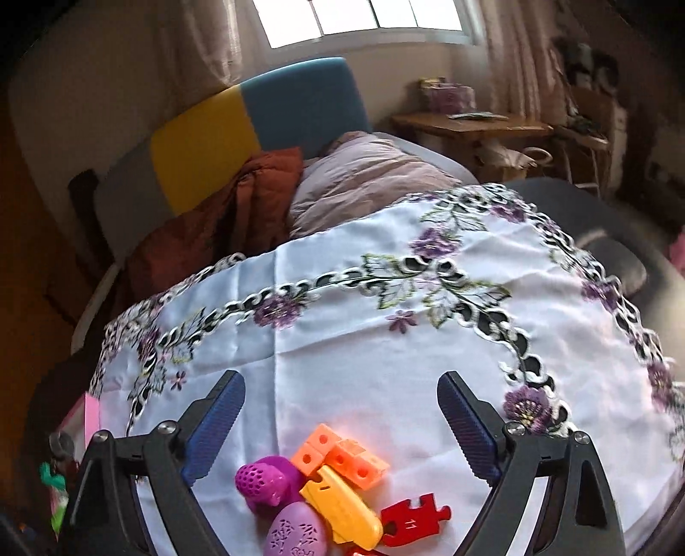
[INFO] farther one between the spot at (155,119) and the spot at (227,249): the spot at (155,119)
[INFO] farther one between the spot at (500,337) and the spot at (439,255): the spot at (439,255)
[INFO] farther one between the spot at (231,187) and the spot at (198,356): the spot at (231,187)
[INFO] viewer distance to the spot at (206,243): 56.9 centimetres
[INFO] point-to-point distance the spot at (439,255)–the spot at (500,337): 12.9 centimetres
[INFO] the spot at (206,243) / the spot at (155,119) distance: 78.3 centimetres
